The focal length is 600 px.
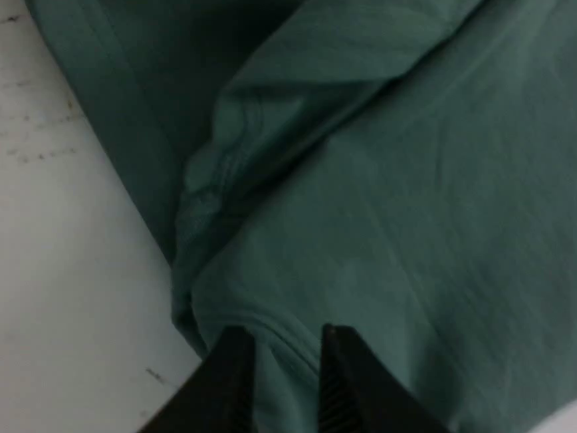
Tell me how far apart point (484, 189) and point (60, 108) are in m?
0.146

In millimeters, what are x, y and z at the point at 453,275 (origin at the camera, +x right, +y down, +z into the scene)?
(57, 20, 208)

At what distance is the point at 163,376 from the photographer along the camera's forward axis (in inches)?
8.07

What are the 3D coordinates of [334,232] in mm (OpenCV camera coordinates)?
(15, 5, 192)

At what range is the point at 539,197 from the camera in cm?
21.7

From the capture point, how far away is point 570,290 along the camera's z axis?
0.214 meters

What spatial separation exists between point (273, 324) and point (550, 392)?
10.8 cm

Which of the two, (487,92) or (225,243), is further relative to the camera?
(487,92)

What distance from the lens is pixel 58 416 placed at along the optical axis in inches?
7.70

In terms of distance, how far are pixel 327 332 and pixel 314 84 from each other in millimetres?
97

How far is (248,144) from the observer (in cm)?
19.0

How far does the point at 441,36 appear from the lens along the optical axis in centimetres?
20.3

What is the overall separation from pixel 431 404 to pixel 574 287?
0.217ft

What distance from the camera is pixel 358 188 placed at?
0.651ft

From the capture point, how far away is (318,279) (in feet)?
0.603

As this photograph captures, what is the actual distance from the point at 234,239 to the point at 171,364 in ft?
0.180

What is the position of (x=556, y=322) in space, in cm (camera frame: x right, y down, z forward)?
(9.3, 3.7, 21.2)

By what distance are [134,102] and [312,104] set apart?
58 mm

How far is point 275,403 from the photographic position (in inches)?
6.91
